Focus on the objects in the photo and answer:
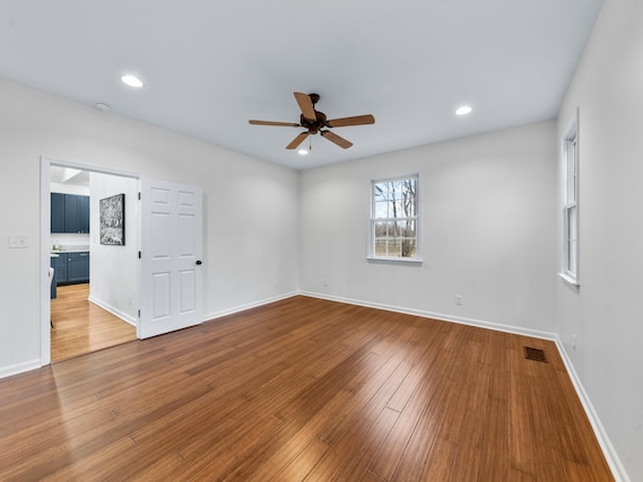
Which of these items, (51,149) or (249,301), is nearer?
(51,149)

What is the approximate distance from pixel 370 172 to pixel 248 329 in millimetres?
3239

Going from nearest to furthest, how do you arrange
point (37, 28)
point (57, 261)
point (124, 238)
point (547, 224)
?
point (37, 28)
point (547, 224)
point (124, 238)
point (57, 261)

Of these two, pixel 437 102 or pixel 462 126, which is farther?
pixel 462 126

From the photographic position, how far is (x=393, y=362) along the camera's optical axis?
2.66 meters

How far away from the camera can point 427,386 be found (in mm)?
2250

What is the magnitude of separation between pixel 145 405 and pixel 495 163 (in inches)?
181

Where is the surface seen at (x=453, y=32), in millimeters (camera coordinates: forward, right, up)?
(1884, 941, 1484)

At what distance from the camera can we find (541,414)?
1.89 m

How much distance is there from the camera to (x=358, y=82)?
2472mm

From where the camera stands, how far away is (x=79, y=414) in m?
1.90

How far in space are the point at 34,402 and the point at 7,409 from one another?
0.14 meters

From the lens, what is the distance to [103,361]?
8.86 ft

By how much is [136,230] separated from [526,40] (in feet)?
14.5

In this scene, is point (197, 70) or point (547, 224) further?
point (547, 224)

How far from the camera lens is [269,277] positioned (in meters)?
5.07

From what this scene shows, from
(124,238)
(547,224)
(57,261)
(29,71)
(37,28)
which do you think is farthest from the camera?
(57,261)

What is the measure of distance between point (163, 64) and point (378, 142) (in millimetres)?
2803

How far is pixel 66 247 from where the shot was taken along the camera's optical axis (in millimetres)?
7033

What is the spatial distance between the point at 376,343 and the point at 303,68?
2937 mm

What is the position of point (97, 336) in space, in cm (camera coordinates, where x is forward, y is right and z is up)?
(335, -281, -121)

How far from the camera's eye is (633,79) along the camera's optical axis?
1.34 meters

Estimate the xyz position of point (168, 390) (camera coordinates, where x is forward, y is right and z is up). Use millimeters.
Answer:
(2212, -1267, -1242)
